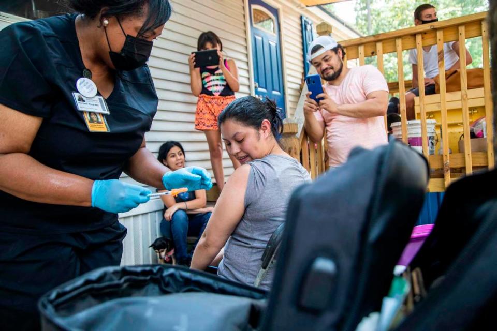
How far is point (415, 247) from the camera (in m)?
1.19
